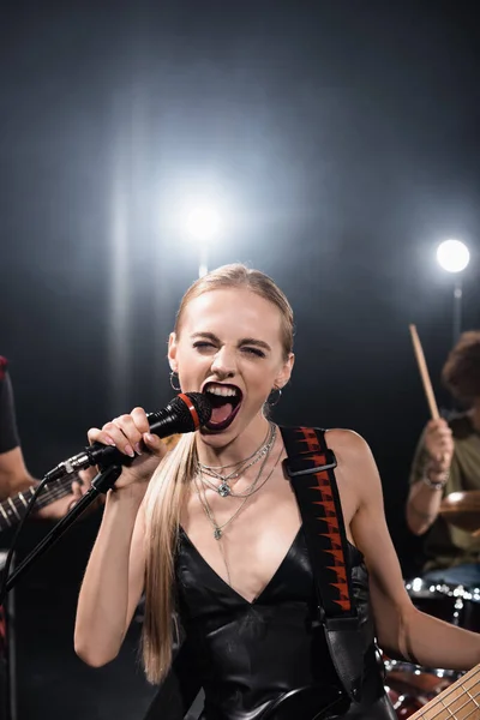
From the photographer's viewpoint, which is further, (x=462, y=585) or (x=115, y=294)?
(x=115, y=294)

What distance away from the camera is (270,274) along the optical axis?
15.4 ft

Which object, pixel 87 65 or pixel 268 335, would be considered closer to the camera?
pixel 268 335

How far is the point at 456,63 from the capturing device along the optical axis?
468 centimetres

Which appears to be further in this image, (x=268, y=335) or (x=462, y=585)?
(x=462, y=585)

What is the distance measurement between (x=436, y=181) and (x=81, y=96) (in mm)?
2082

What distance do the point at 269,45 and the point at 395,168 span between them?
1.00 meters

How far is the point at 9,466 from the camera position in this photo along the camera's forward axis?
3566 mm

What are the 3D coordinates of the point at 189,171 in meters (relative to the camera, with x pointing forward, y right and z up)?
(4.36, -0.27, 1.01)

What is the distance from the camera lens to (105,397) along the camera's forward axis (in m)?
4.19

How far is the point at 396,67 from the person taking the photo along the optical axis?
462 centimetres

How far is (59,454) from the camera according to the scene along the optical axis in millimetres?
4117

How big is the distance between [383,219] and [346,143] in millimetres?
481

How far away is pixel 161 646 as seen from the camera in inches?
74.8

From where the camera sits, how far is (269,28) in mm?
4395

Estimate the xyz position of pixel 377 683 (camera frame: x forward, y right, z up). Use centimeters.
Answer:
(180, 30, -71)

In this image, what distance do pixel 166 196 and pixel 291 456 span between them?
2.68m

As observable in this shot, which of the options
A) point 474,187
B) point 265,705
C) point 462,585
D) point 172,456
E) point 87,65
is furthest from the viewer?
point 474,187

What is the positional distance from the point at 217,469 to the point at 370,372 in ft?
9.88

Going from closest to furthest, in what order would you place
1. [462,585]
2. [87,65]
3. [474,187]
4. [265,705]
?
1. [265,705]
2. [462,585]
3. [87,65]
4. [474,187]

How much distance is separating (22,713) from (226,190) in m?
2.88

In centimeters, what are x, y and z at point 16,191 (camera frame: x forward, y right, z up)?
(403, -110, 83)

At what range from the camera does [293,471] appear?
1.90 m
